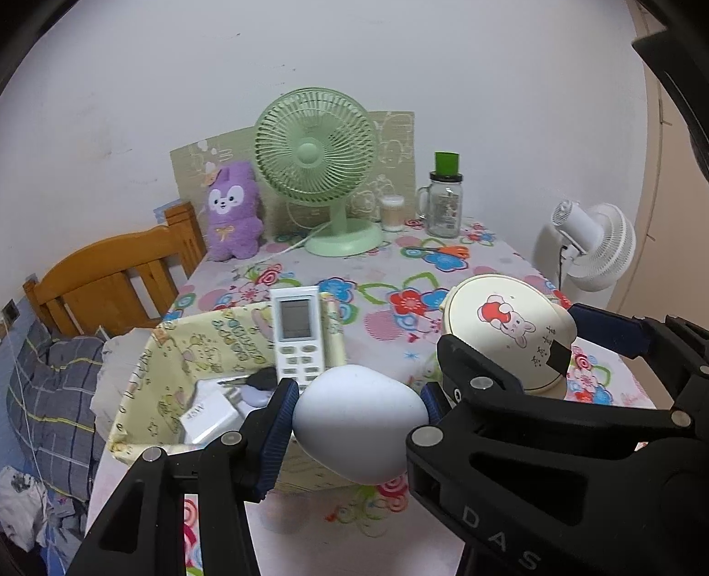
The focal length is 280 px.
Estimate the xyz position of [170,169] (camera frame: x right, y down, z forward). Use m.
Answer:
(-0.461, -0.311, 0.552)

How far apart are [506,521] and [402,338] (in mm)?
311

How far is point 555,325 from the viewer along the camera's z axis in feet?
0.399

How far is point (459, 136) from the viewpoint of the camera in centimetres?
60.7

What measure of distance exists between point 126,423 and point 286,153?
0.423 meters

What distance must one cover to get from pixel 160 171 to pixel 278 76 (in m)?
0.371

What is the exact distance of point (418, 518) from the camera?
16.3 centimetres

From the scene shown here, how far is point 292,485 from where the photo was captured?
0.166m

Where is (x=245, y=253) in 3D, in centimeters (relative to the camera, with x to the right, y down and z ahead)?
(-24.2, -8.0, 59.0)

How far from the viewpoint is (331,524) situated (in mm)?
165

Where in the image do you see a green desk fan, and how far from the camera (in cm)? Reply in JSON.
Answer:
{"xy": [316, 161], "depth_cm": 41.5}

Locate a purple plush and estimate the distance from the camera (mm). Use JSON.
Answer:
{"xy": [233, 212], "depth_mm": 552}

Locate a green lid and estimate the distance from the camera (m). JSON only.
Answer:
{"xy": [447, 164], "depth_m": 0.517}

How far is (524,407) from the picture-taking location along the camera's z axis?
0.190 ft

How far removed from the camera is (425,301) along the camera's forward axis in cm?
40.7

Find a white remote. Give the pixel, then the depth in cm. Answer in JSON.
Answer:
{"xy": [297, 336], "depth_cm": 24.5}

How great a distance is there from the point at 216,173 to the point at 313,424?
2.099 feet

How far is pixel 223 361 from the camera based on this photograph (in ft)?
0.916

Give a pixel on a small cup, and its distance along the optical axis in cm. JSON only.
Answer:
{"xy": [391, 212], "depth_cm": 62.5}

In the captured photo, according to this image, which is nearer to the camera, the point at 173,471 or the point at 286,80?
the point at 173,471

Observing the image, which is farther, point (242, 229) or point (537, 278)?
point (242, 229)

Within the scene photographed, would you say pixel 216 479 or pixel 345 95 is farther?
pixel 345 95

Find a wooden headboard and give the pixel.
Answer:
(112, 277)
